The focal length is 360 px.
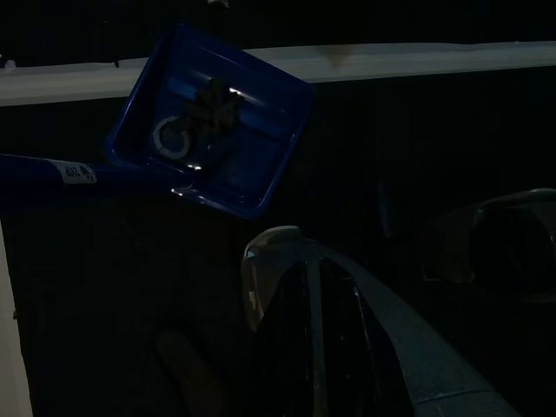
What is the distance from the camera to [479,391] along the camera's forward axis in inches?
4.11

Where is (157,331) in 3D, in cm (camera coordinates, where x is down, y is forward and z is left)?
(17.8, 53.1, 17.9)

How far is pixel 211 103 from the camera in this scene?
1.339ft

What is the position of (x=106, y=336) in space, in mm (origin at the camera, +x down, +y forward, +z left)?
(184, 526, 252)

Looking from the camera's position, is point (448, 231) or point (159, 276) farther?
point (159, 276)

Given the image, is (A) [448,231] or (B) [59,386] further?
(B) [59,386]

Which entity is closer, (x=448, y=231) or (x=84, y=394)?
(x=448, y=231)

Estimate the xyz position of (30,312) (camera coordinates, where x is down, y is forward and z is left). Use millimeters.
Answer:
(144, 511, 353)

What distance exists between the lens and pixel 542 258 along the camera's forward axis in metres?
0.231

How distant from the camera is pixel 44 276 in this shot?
1.674 feet

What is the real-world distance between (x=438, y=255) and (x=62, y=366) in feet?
1.750

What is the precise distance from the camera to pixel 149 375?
1.740ft

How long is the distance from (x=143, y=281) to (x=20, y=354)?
19.6 centimetres

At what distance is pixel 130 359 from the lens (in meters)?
0.529

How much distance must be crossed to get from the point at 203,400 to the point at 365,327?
52.9 cm

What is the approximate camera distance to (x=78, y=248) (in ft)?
1.681

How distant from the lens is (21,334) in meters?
0.511

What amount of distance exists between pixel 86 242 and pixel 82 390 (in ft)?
0.713

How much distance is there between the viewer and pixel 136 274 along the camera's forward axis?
1.725 ft

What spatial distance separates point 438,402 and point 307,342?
48 mm

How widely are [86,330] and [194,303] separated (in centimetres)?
15.9
